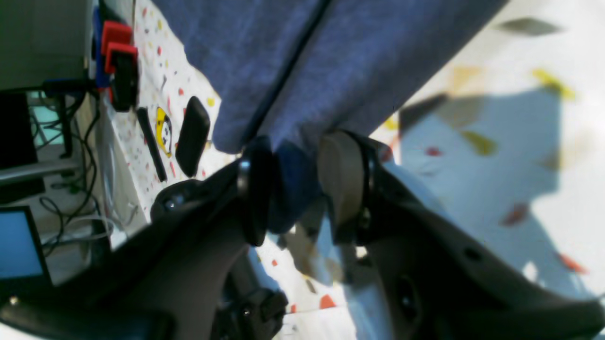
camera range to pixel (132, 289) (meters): 0.05
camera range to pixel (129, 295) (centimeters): 5
